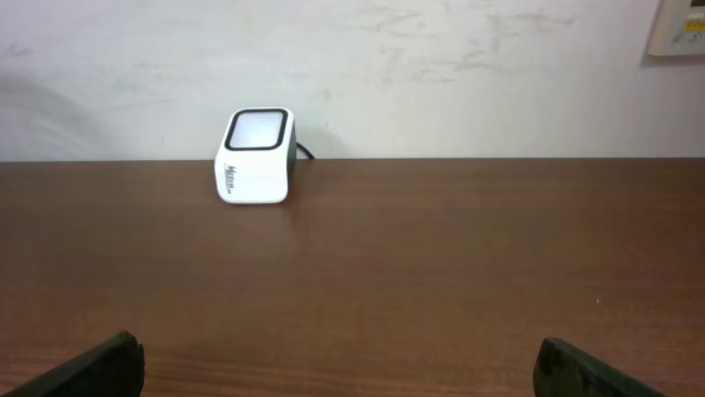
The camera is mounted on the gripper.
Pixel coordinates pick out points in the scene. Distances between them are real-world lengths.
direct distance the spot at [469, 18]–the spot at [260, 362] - 47.9 cm
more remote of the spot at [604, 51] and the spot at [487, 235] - the spot at [604, 51]
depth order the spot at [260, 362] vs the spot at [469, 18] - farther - the spot at [469, 18]
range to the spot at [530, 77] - 56.5 cm
